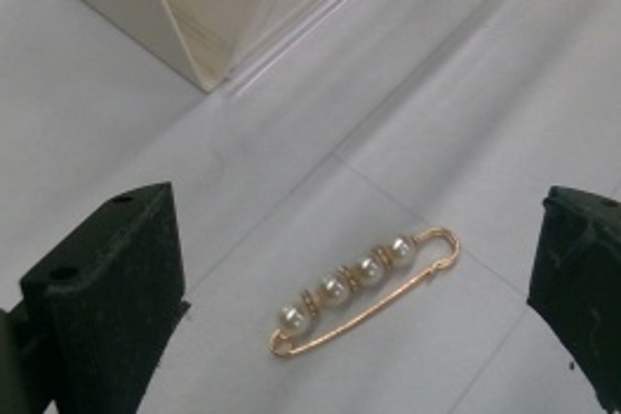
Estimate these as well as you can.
Quick question, how long is the pearl hair clip seen at (344,283)? (in mm) Tell me briefly.
Looks like 77 millimetres.
What's the pearl hair clip seen at (344,283)'s width? (in mm) Tell me briefly.
Something like 18 millimetres.
